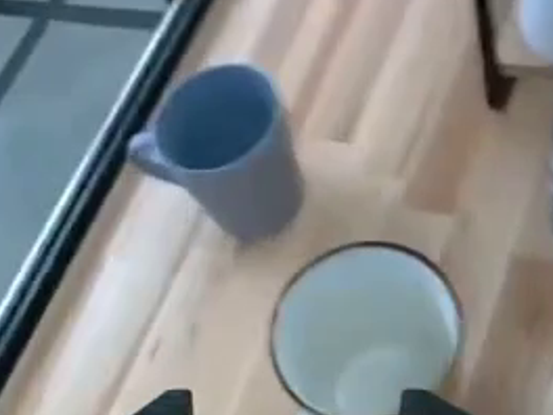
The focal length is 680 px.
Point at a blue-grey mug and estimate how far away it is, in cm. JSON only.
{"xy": [218, 147], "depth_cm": 48.5}
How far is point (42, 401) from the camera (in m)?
0.51
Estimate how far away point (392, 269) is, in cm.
33.6
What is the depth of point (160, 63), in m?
0.60
